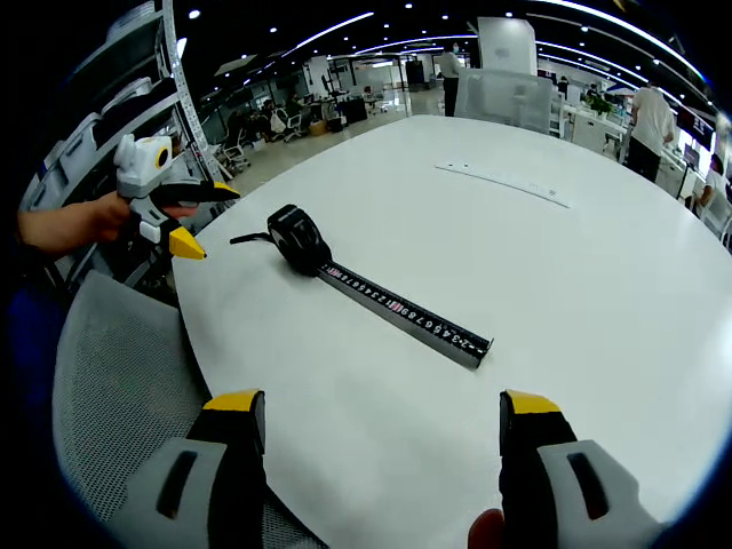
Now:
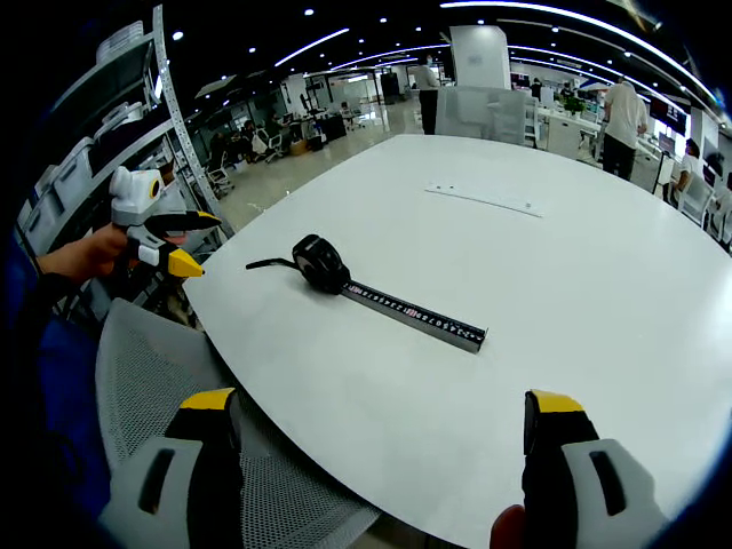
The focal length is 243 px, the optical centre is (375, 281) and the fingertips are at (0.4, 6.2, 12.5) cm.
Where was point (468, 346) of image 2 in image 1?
[464, 359]
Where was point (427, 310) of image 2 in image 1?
[416, 305]
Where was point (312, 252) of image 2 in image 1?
[285, 223]
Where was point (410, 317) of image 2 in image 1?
[393, 312]
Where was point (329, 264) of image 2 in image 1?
[303, 239]
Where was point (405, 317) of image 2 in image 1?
[388, 312]
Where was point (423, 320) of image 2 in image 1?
[409, 319]
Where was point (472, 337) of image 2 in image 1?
[472, 349]
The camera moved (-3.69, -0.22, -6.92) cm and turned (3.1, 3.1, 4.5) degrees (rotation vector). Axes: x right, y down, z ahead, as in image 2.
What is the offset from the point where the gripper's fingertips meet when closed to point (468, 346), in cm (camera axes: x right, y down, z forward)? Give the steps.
In image 1: (464, 359)
Lens distortion: small
Without the rotation = (464, 359) rotated by (-3.1, -3.1, -4.5) degrees = (457, 365)
Disparity in y = 365 − 346 = 19 px
Pixels from centre = 365 − 281 = 84 px
Depth = (focal length × move down − pixels from centre × move ahead) ÷ disparity = (243 × (-0.22) − 84 × (-6.92)) ÷ 19 = (-53.46 − (-581.28)) ÷ 19 = 527.82 ÷ 19 = 27.8 cm
Right of the camera ≈ 11.5 cm
Down from the camera ≈ 8.0 cm
From the fingertips = (right, down, depth) − fingertips = (11.5, 8.0, 27.8) − (0.4, 6.2, 12.5) = (11.1, 1.8, 15.3) cm
Between the fingers? no
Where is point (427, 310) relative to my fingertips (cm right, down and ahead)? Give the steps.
In image 1: (416, 305)
Lens distortion: small
Without the rotation = (416, 305) rotated by (-3.1, -3.1, -4.5) degrees = (405, 315)
Disparity in x = 405 − 427 = -22 px
Pixels from centre = 405 − 375 = 30 px
Depth = (focal length × move right − pixels from centre × move ahead) ÷ disparity = (243 × (-3.69) − 30 × (-6.92)) ÷ (-22) = (-896.67 − (-207.6)) ÷ (-22) = -689.07 ÷ (-22) = 31.3 cm
Right of the camera ≈ 6.8 cm
Down from the camera ≈ 3.9 cm
From the fingertips = (right, down, depth) − fingertips = (6.8, 3.9, 31.3) − (0.4, 6.2, 12.5) = (6.4, -2.3, 18.8) cm
Between the fingers? no
